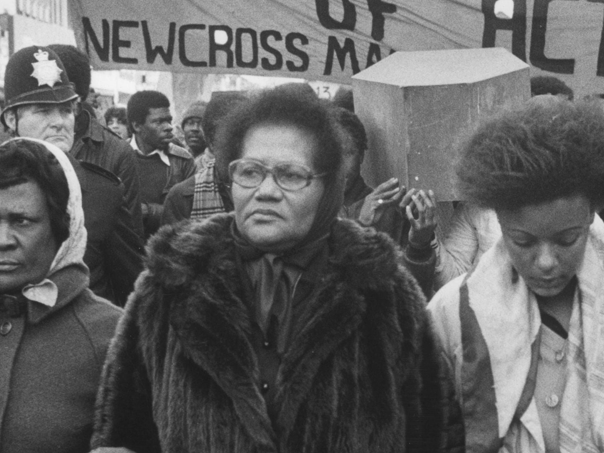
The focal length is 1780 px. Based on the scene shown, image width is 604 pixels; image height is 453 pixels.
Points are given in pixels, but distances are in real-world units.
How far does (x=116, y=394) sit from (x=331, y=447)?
47 cm

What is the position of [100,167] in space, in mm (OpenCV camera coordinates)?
(-812, -236, 7262)

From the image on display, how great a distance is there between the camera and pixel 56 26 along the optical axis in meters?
71.8

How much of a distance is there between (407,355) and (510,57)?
2300 mm

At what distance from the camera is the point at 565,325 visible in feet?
12.0

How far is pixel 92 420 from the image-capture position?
3.71 m

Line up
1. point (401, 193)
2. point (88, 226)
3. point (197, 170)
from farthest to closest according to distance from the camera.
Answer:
point (197, 170), point (88, 226), point (401, 193)

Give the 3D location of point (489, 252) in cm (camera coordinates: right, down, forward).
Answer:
(39, 5, 371)

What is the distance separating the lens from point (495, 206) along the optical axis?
3605mm

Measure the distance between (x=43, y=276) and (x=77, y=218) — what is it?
0.15 meters

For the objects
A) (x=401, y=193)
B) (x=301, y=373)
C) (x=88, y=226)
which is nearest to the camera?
(x=301, y=373)

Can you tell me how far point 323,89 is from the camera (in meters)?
15.1

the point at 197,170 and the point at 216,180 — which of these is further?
the point at 197,170

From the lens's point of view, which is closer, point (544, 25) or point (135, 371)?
point (135, 371)

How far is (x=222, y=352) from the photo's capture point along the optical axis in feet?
11.0

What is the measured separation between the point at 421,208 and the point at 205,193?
3.36m

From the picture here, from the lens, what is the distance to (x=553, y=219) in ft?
11.7

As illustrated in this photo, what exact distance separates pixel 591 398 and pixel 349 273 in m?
0.56

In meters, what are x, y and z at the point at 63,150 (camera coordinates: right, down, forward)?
(-0.93, -0.29, 7.03)

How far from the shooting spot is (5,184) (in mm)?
3856

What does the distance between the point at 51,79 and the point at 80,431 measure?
379cm

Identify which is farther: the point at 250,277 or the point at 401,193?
the point at 401,193

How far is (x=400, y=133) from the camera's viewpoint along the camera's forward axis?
531 centimetres
